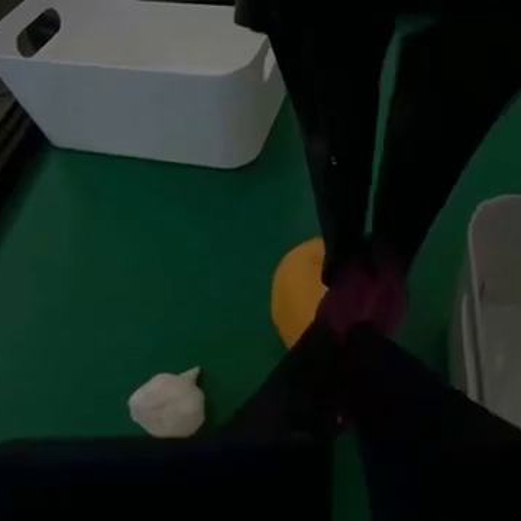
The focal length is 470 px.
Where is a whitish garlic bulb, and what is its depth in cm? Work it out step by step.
Pixel: (165, 403)
Endpoints: (131, 412), (202, 400)
Size in the image = sqrt((202 - 131)**2 + (412 - 400)**2) = 72 px
Actual size ~ 3.3 cm
Depth = focal length * actual size / size in the image = 470 * 3.3 / 72 = 21.5 cm
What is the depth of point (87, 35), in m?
0.391
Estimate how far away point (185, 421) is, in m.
0.225
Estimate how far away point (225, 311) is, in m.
0.278
